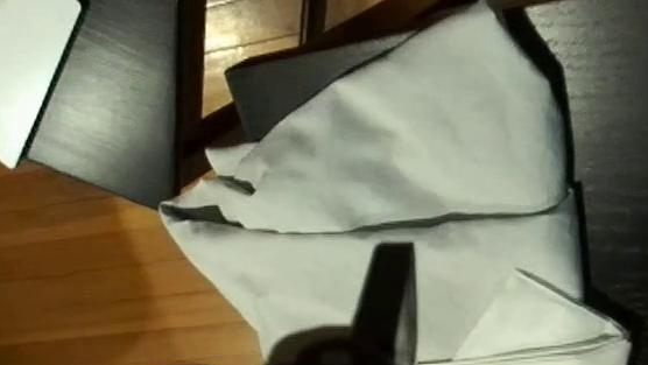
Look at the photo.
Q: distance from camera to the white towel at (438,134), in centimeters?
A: 37.7 centimeters
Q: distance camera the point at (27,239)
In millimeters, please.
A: 1544 millimeters
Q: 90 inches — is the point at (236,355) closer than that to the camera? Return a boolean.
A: True
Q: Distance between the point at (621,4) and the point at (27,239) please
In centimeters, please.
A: 136.2 centimeters
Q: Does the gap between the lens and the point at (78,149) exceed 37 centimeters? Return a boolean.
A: True
